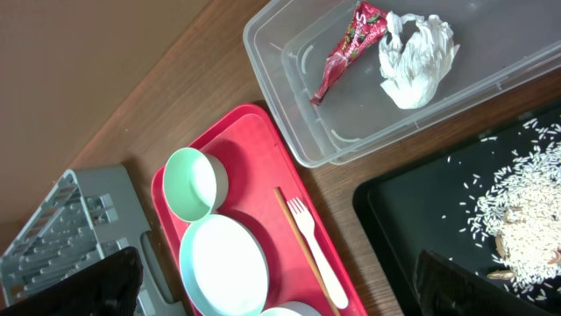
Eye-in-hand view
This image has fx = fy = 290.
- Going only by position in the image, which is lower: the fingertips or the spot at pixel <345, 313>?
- The spot at pixel <345, 313>
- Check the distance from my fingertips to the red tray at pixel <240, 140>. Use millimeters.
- Roughly 373 mm
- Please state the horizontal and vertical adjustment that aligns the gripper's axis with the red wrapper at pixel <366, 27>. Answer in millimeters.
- Right: 105 mm, then up: 71 mm
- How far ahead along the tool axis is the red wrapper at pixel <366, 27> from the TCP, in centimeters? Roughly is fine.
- Roughly 30 cm
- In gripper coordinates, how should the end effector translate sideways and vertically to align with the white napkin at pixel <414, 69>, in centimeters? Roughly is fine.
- Right: 14 cm, then up: 3 cm
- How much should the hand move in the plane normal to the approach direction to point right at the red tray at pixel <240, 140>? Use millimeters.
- Left: 62 mm, then down: 94 mm
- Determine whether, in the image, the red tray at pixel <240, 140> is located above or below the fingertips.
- Above
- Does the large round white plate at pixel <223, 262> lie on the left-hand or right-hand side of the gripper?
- Left
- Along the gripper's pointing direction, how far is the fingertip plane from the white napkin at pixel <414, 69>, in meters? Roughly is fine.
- Roughly 0.24 m
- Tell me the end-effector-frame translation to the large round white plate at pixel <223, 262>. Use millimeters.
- Left: 94 mm, then down: 289 mm, then forward: 289 mm
